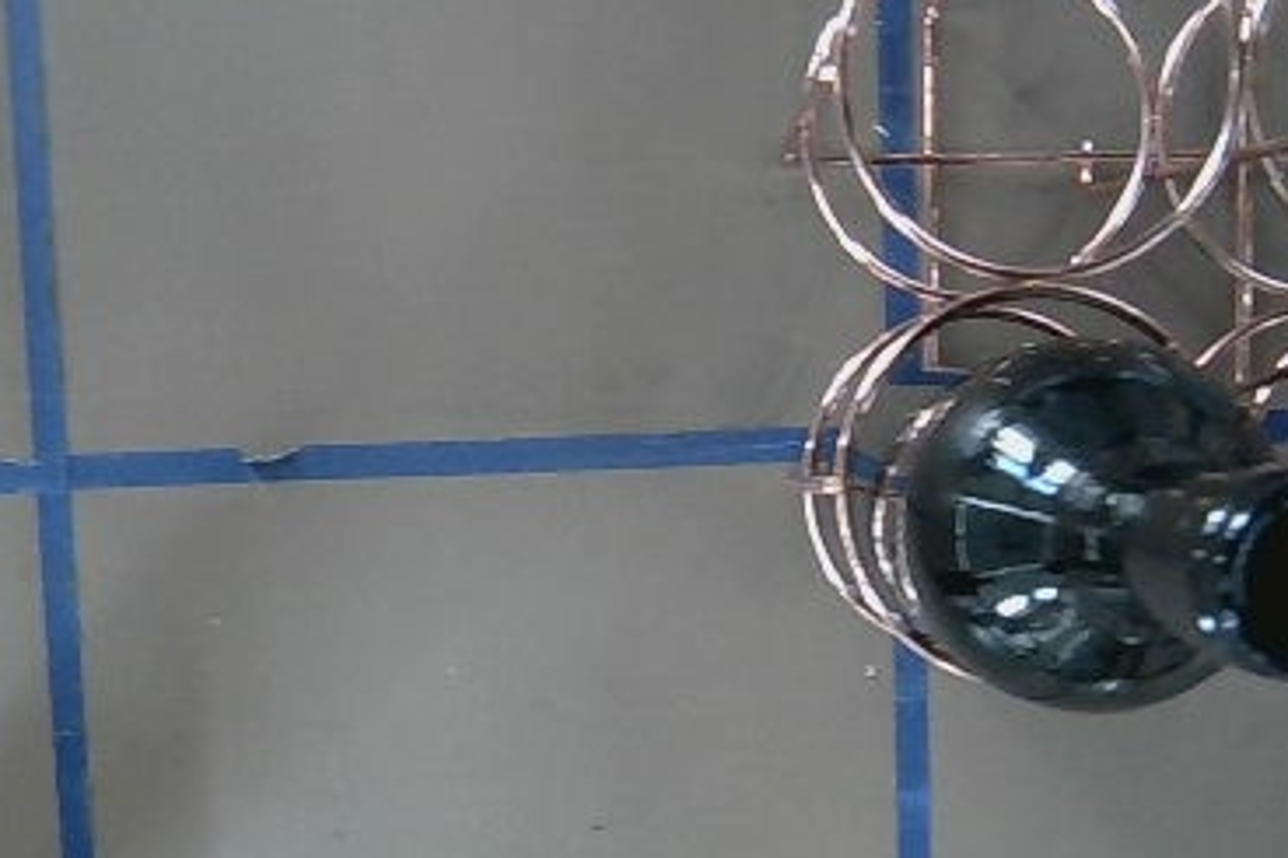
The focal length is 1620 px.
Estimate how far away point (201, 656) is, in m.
0.468
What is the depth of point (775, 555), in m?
0.464
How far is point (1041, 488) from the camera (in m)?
0.288
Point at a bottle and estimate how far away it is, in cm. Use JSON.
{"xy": [1209, 544], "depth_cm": 21.6}
